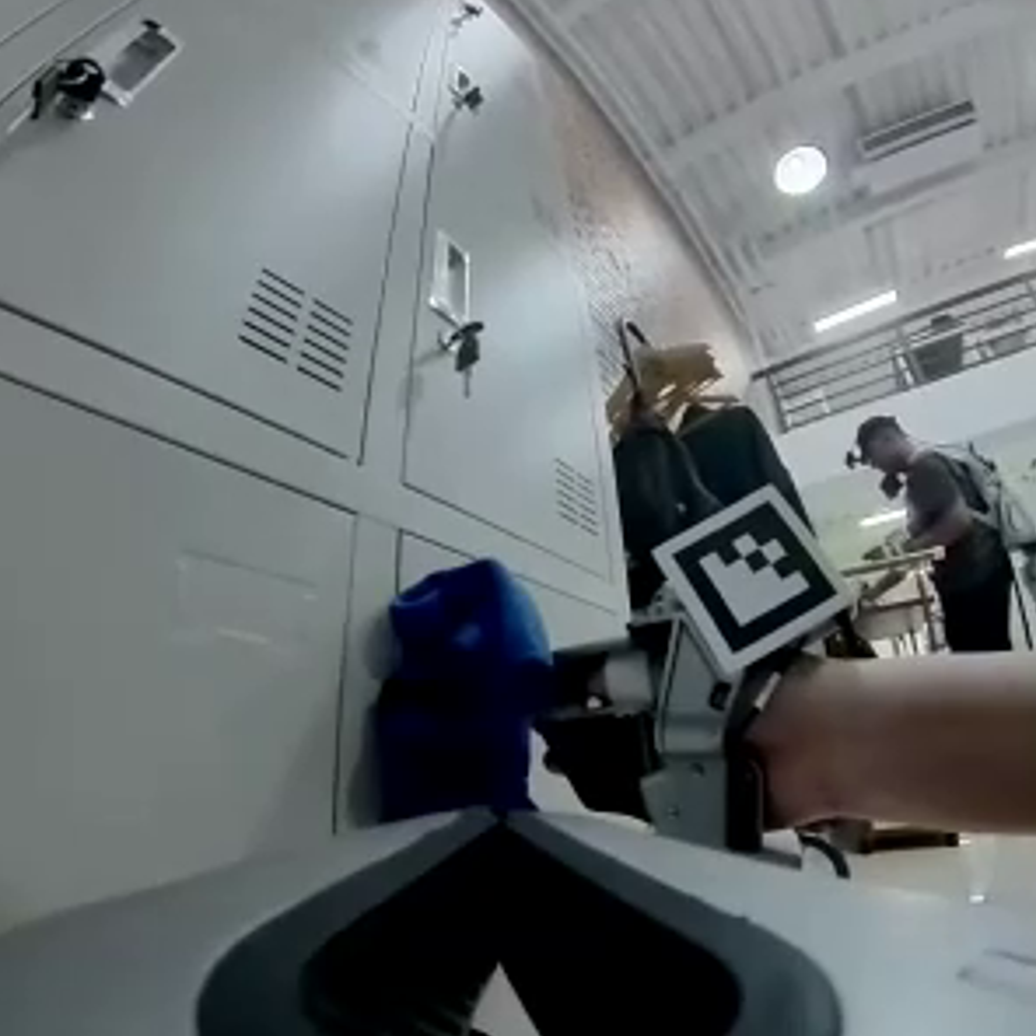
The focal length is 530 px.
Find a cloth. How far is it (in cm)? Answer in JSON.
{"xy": [460, 691], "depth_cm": 24.1}
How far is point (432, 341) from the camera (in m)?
0.375
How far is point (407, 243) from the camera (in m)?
0.383
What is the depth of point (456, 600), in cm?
25.6
